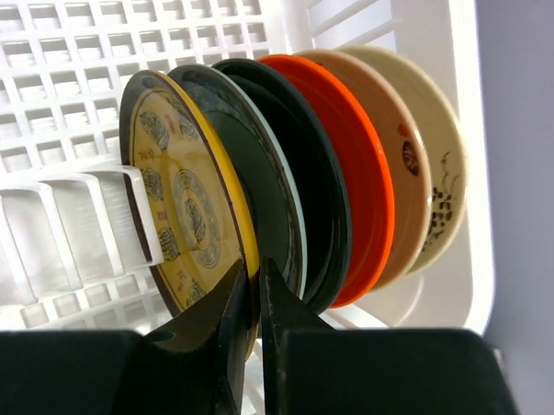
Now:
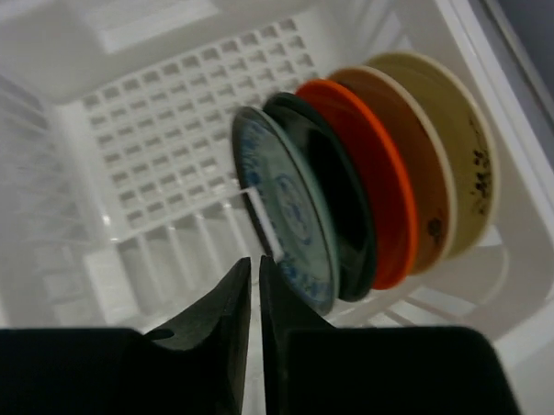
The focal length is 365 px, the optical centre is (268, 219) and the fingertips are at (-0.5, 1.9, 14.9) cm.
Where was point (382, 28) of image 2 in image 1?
[352, 15]
